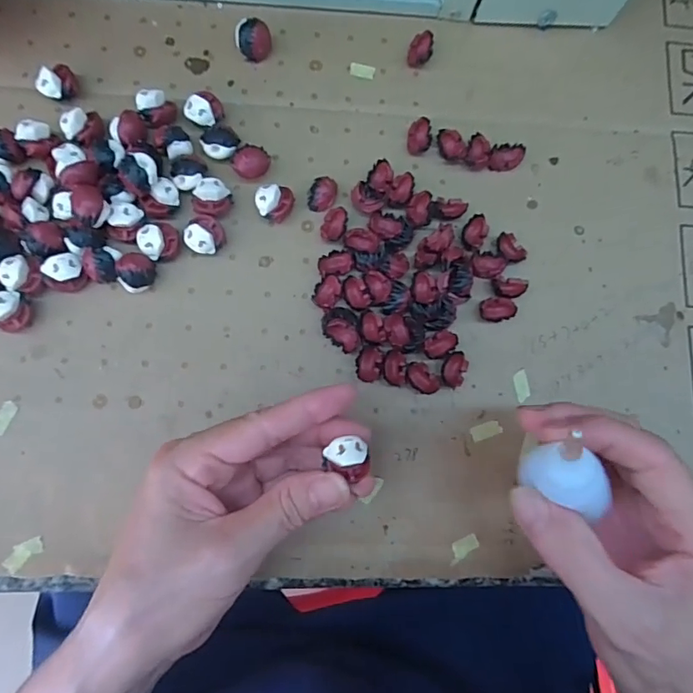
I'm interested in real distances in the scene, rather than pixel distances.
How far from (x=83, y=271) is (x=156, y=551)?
0.149 m

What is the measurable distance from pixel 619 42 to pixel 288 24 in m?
0.205

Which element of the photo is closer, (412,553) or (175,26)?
(412,553)

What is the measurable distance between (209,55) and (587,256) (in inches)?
9.79

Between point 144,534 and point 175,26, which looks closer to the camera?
point 144,534

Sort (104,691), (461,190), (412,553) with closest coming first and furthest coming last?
(104,691)
(412,553)
(461,190)

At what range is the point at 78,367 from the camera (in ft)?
0.843

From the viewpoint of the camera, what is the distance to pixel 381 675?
1.089 ft

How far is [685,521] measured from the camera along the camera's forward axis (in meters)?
0.183

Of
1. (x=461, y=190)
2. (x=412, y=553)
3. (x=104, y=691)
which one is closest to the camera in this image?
(x=104, y=691)

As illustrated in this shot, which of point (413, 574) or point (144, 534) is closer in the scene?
point (144, 534)

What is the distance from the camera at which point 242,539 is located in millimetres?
188

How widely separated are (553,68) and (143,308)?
281 mm

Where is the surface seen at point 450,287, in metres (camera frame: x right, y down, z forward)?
(0.056, -0.031, 0.266)

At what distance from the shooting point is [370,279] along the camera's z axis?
267mm

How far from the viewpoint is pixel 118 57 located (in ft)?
0.936

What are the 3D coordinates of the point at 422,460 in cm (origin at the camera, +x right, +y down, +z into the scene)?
(3.9, 5.9, 25.9)

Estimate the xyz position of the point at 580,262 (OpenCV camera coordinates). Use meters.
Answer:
(0.135, -0.048, 0.286)

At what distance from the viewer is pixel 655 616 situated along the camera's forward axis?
0.178m

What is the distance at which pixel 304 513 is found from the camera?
0.200m

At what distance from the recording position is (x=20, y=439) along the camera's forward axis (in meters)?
0.249

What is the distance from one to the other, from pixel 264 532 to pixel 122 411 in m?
0.111

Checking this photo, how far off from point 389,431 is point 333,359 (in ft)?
0.157
